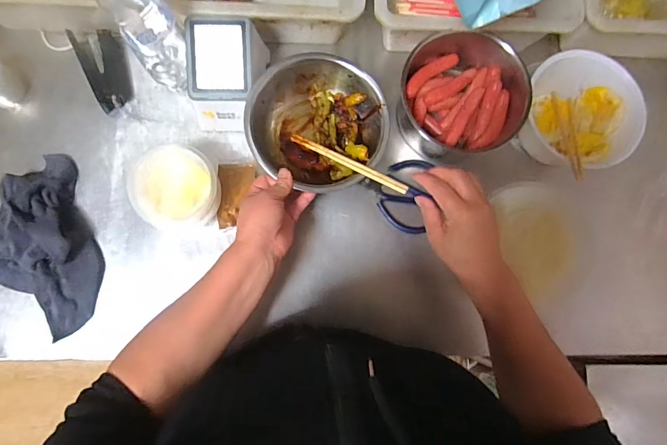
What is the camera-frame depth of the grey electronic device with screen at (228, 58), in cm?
54.6
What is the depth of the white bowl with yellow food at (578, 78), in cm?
59.2
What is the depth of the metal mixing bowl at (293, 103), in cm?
55.4
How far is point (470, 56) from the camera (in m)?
0.523
